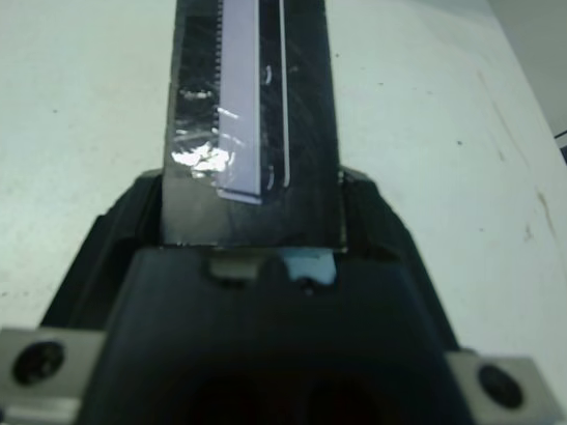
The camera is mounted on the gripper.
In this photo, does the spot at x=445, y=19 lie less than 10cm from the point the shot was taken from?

nope

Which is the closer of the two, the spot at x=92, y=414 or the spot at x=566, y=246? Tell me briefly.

The spot at x=92, y=414 is closer to the camera.

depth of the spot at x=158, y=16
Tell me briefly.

Maybe 17.0cm.

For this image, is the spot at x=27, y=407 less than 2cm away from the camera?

nope

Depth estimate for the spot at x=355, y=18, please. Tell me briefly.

It's roughly 24.7cm from the lens.

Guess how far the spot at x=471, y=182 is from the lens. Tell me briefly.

I'd say 22.2cm.

